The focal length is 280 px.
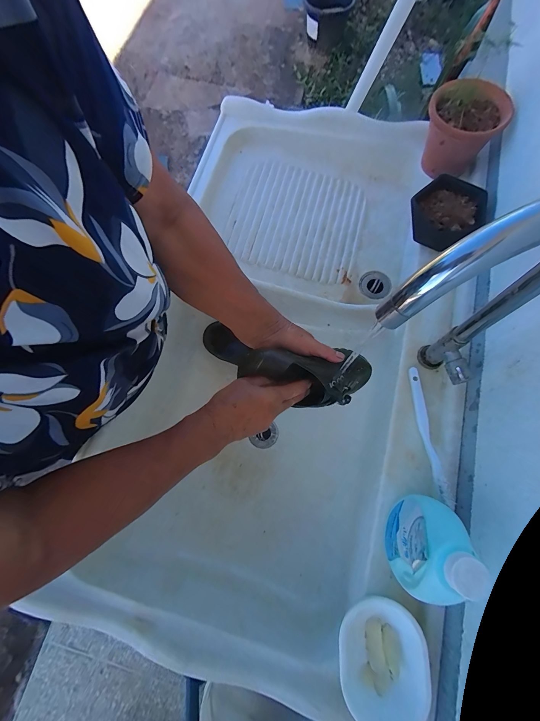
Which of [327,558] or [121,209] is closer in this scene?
[121,209]

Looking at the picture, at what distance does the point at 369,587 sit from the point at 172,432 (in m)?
0.340

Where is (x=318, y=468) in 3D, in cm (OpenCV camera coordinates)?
(11.1, 24.2, 61.6)

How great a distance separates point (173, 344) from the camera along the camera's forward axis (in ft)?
1.980

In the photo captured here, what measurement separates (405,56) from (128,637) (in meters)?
3.075

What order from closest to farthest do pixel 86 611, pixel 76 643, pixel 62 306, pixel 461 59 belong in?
pixel 62 306
pixel 86 611
pixel 461 59
pixel 76 643

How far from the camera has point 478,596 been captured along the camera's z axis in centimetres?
22.8

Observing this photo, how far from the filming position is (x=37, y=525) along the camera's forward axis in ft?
0.771

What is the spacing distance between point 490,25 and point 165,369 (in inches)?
50.34

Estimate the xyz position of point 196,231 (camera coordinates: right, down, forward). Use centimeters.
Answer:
(-8.3, -14.8, 34.2)

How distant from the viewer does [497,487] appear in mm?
305

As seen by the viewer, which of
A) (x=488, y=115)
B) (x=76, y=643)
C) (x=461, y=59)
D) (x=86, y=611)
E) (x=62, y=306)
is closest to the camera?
(x=62, y=306)

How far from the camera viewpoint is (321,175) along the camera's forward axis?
2.232ft

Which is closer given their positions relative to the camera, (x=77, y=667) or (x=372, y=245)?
(x=372, y=245)

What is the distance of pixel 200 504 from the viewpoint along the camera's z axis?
602 millimetres

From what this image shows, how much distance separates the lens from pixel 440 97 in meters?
0.500

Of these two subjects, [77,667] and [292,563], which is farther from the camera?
[77,667]

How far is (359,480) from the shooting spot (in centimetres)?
58.6

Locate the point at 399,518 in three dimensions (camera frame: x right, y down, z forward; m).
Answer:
(0.170, 0.206, 0.352)

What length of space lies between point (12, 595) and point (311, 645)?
0.381 meters

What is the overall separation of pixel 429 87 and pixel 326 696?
2.902 meters

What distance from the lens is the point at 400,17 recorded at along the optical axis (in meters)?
0.602

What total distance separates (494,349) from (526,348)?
0.059 metres
